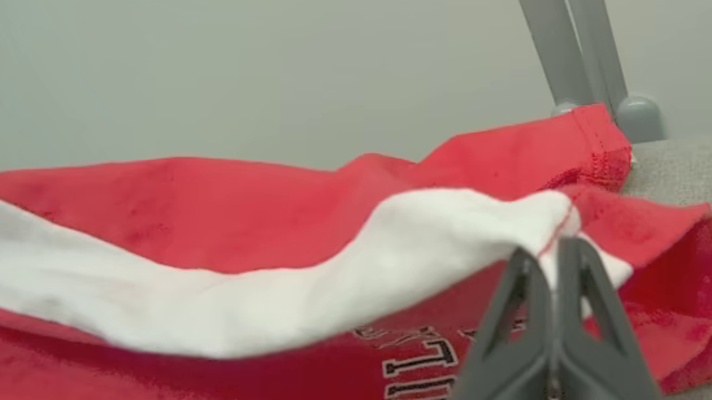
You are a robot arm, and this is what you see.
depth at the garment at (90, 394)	22.7 centimeters
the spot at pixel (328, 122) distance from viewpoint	75.7 centimeters
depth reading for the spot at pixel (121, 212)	23.2 centimeters
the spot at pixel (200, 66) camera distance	78.7 centimeters
